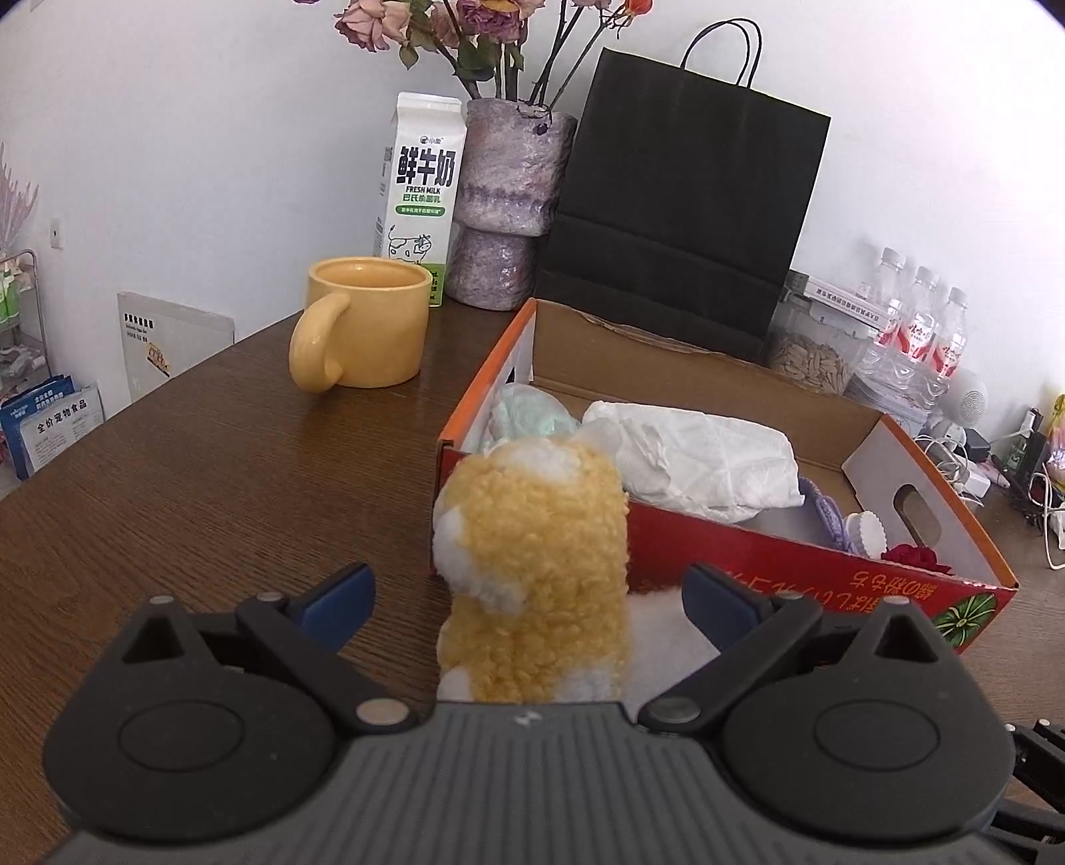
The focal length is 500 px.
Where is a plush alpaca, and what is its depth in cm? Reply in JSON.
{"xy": [533, 573], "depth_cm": 12.2}
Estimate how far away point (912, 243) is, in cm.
47.5
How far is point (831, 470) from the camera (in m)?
0.39
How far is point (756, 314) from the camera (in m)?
0.48
